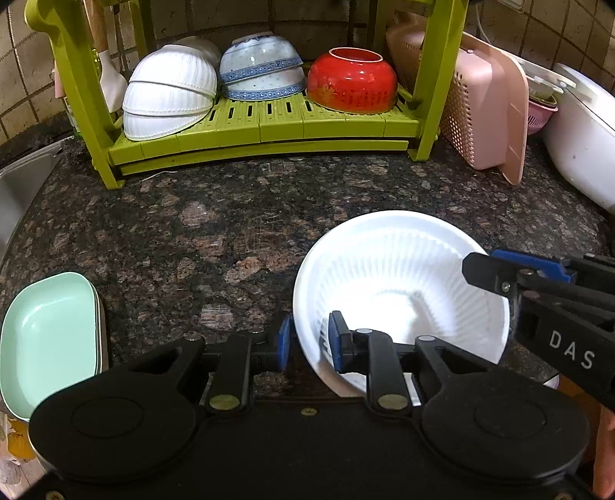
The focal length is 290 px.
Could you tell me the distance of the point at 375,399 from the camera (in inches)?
2.37

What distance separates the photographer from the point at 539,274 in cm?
10.1

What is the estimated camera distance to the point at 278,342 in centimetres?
10.5

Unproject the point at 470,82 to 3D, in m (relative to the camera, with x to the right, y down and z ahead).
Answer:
(0.174, -0.183, 0.238)

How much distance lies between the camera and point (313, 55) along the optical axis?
1.548ft

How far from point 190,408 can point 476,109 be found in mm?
363

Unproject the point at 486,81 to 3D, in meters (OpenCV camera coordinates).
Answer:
(0.193, -0.185, 0.230)

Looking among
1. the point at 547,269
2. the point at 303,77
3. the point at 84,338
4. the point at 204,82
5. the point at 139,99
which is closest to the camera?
the point at 547,269

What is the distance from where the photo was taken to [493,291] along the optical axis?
125 mm

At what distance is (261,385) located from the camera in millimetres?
184

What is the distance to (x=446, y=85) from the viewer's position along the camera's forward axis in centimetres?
25.6

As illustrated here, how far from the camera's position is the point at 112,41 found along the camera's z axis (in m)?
0.347

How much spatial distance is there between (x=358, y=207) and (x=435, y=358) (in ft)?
0.752

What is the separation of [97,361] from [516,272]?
0.868 feet

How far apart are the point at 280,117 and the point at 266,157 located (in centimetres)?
5.7

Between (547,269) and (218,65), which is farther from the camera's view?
(218,65)

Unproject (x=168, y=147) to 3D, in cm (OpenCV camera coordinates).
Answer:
(-16.5, -12.0, 29.0)

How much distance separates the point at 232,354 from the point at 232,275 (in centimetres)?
16.5

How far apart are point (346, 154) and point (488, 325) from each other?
10.80 inches

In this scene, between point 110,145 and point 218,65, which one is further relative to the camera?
point 218,65

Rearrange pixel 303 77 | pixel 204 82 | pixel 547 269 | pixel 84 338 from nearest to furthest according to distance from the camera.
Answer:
pixel 547 269
pixel 84 338
pixel 204 82
pixel 303 77

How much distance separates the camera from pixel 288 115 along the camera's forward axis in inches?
12.21
